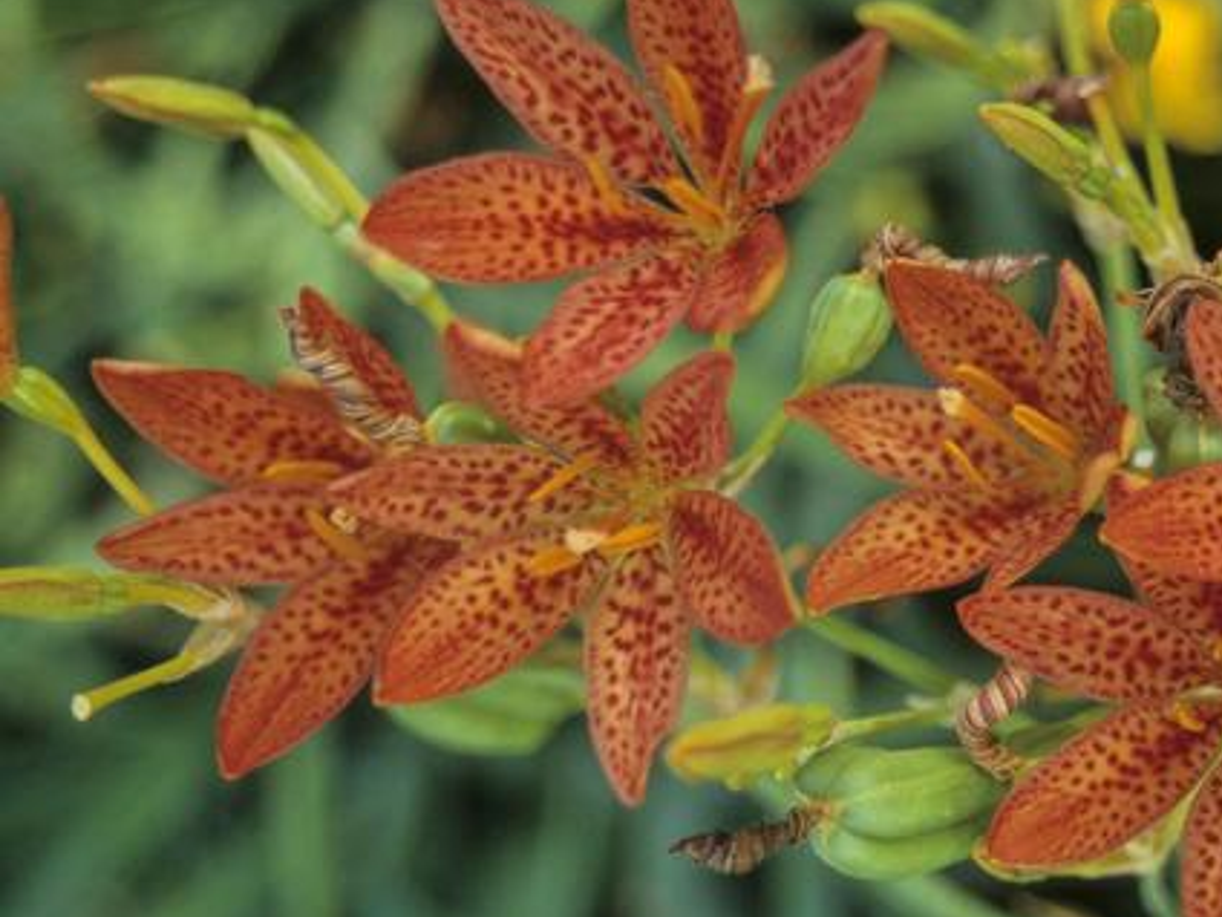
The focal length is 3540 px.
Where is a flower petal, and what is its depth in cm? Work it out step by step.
Location: (511, 220)
Edges: (367, 214), (670, 226)
Size in the image = sqrt((670 - 367)**2 + (226 - 214)**2) = 303 px
Physical size ~ 2.9 cm
Distance = focal length * physical size / size in the image = 3540 * 2.9 / 303 = 33.9 cm
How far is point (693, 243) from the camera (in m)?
0.35
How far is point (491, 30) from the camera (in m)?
0.34
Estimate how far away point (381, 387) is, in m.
0.33
